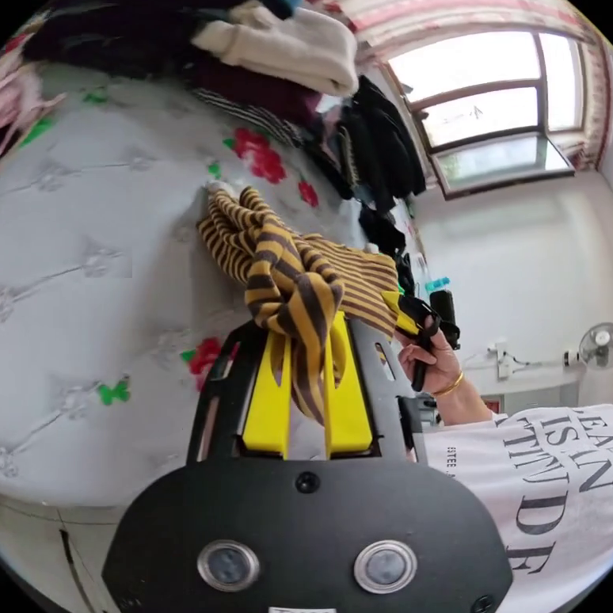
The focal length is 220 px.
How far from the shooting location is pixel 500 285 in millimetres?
1732

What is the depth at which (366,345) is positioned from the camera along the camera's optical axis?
9.5cm

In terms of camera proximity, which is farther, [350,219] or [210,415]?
[350,219]

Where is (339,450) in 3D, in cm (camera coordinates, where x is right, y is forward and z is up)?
(1.0, 6.0, -4.4)

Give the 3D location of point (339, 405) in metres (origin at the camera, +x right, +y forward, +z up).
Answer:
(0.011, 0.071, -0.034)

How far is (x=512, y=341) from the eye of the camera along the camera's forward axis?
162.1 cm

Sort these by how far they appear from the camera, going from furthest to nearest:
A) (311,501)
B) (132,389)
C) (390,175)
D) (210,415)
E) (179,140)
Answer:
(390,175) > (179,140) > (132,389) > (210,415) > (311,501)

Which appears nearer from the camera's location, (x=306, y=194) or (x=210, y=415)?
(x=210, y=415)

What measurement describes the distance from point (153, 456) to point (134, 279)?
0.625 feet

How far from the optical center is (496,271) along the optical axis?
69.09 inches

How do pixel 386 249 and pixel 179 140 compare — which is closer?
pixel 179 140

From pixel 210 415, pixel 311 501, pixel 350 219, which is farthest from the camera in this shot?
pixel 350 219

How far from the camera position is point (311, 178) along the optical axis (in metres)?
0.552

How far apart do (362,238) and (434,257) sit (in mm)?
1954

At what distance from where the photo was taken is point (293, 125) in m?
0.404

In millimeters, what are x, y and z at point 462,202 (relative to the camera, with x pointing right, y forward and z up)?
(1742, 1967, 1176)

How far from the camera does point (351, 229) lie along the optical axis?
0.701m

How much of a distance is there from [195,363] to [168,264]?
4.75 inches

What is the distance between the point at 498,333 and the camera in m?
1.730

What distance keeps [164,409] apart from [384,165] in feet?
2.135

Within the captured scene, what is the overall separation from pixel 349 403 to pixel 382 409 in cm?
1.2

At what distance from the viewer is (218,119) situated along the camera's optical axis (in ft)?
1.036

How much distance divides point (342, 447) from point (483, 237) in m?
2.684
